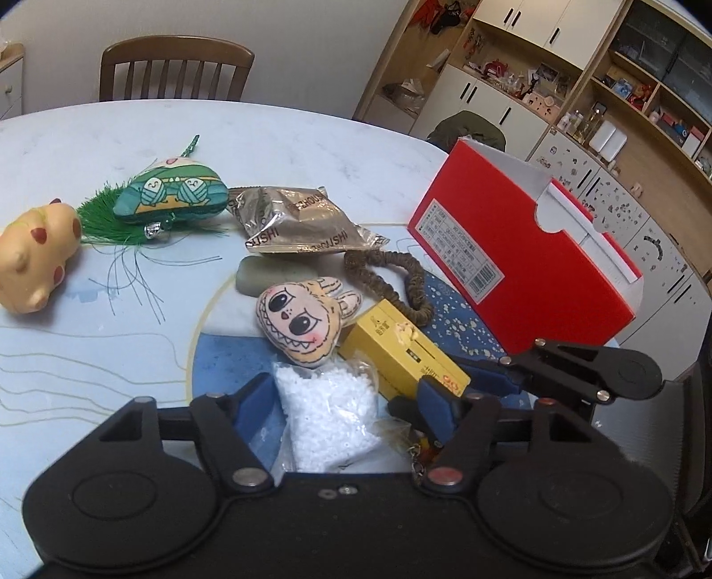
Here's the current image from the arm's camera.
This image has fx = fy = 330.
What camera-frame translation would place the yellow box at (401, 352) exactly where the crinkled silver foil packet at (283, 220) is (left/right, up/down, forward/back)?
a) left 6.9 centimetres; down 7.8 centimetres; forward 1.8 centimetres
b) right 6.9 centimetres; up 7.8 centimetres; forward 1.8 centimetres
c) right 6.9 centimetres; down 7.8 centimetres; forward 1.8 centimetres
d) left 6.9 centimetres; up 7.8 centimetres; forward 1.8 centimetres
d

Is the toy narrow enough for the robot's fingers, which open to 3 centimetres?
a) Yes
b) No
b

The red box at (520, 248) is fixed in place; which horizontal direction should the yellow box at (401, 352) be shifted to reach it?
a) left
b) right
b

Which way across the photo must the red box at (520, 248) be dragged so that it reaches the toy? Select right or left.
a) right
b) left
b

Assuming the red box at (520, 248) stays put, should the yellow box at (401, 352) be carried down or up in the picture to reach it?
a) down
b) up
b

